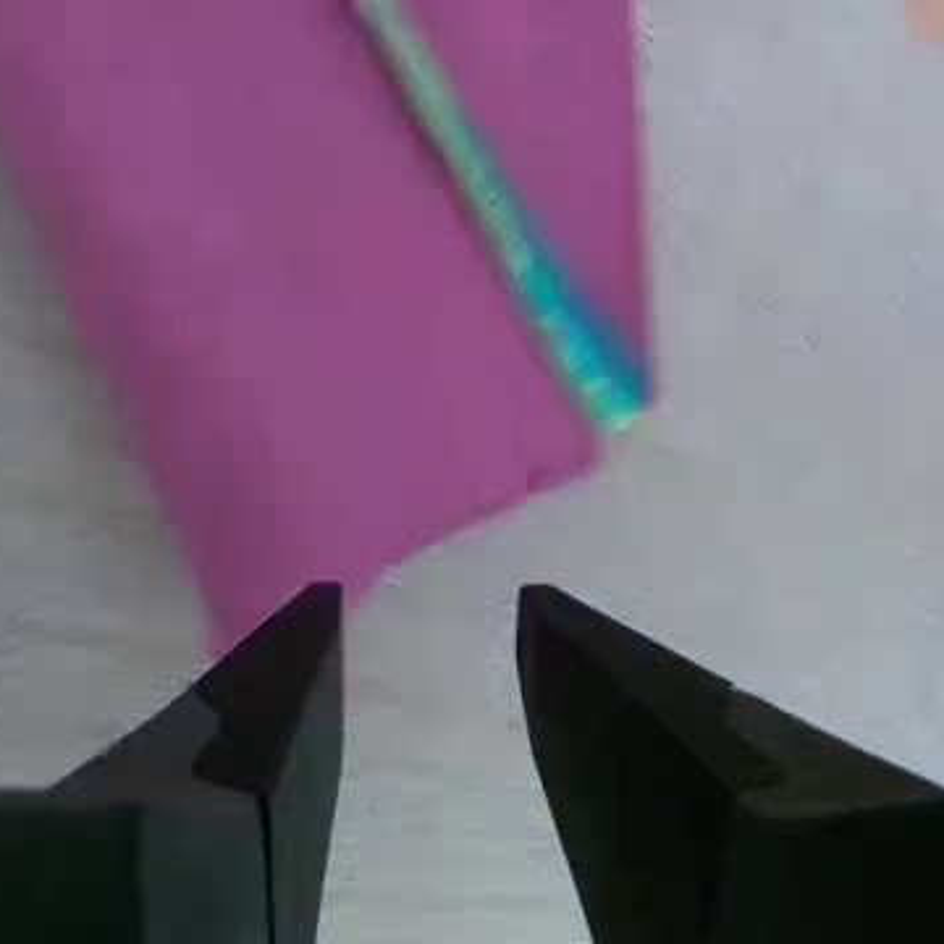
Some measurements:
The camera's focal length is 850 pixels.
> For the tool to point directly at the magenta cloth napkin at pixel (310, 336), does it move up or down in the camera picture?
Up
> Relative to my gripper, is the magenta cloth napkin on the left or the right?
Left
> How far does the hand have to reach forward to get level with the magenta cloth napkin?
~2.1in
